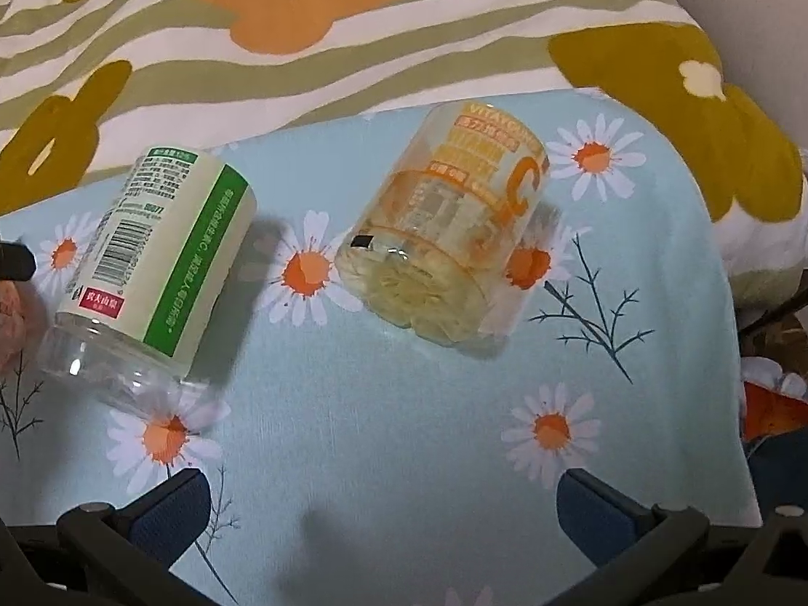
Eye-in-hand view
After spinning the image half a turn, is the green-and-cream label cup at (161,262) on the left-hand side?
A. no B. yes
A
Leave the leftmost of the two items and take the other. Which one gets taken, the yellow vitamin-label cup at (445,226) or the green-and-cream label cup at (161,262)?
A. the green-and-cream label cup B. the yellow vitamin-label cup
B
